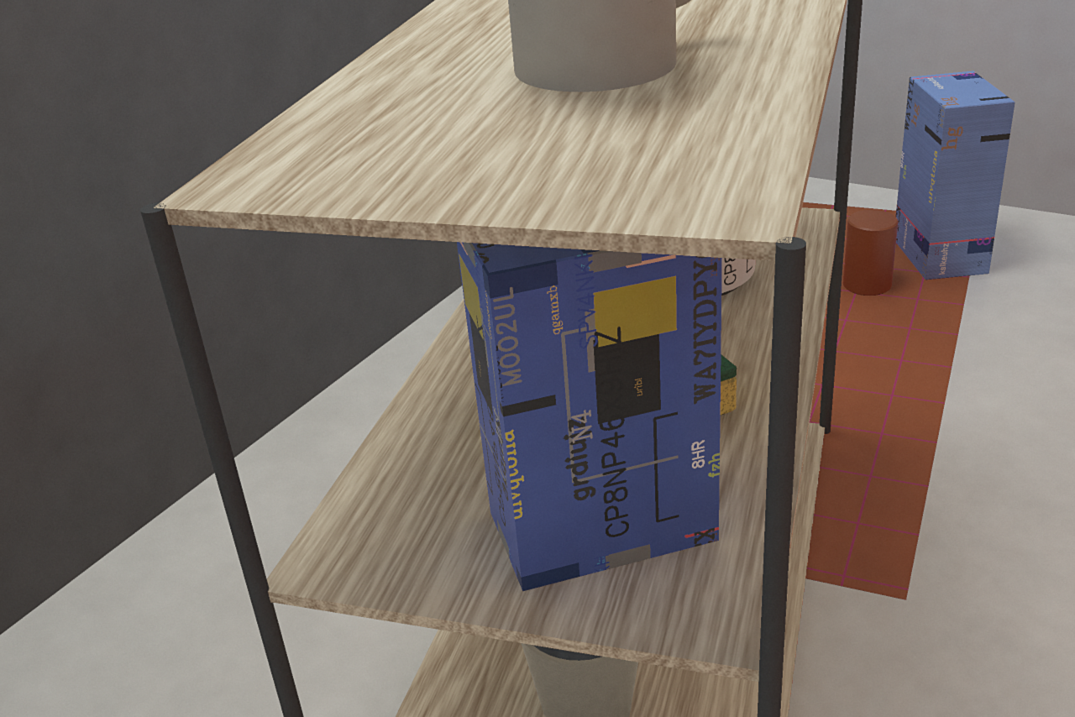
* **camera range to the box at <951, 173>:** 105.3 cm
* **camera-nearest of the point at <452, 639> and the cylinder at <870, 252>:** The point at <452, 639>
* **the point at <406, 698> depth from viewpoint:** 69.5 cm
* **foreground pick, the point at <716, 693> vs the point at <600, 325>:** The point at <600, 325>
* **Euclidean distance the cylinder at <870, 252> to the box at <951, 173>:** 10.4 cm
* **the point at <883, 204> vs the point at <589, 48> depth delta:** 79.3 cm
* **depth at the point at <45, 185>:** 101.7 cm
